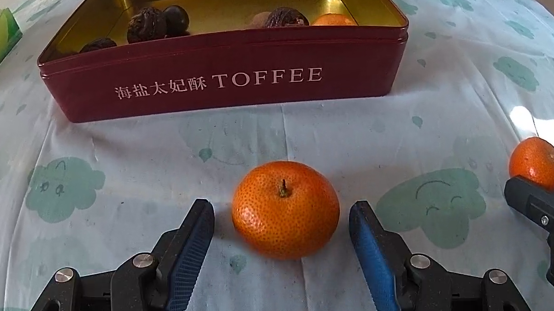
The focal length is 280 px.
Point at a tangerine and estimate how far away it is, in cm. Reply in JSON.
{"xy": [285, 204], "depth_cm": 9.7}
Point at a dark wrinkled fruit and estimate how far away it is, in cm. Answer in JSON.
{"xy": [146, 26], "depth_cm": 18.6}
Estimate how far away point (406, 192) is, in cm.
13.2
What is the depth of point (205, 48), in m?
0.135
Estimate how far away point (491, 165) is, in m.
0.141
